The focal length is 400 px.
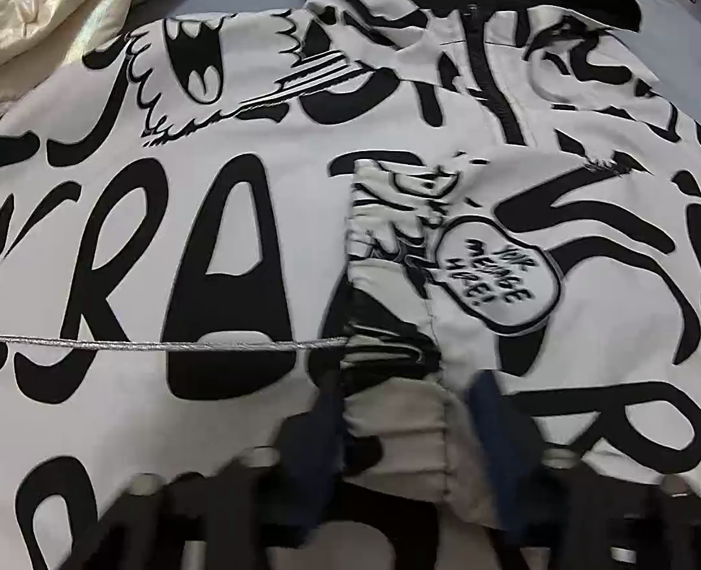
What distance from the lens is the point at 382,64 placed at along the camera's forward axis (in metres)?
0.19

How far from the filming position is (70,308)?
126 mm

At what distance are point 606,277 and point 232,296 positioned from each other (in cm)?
14.2

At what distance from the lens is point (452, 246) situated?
141mm

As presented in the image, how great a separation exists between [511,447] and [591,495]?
0.89 inches

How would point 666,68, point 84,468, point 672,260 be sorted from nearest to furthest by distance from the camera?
1. point 84,468
2. point 672,260
3. point 666,68

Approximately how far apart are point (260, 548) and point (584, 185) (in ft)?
0.60

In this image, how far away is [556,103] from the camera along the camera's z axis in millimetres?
194

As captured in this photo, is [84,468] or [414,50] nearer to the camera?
[84,468]

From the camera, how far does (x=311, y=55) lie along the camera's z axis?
0.19 metres

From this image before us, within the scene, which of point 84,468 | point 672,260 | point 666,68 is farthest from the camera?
point 666,68

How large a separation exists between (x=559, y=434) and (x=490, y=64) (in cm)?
20.3

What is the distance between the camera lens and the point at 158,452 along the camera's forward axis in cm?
10.5

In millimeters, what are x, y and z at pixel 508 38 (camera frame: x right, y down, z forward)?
(95, -157, 204)

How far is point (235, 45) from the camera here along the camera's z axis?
181mm

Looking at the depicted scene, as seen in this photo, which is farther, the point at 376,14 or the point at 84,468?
the point at 376,14

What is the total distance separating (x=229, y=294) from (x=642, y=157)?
0.23 metres

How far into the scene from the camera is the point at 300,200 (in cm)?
15.2

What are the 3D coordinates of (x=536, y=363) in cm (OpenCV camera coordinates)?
(6.3, 2.7, 12.4)

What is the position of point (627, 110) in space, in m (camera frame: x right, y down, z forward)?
(0.175, -0.115, 0.195)

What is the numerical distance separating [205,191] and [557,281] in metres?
0.14

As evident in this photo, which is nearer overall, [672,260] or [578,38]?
[672,260]

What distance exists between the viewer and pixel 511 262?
139mm
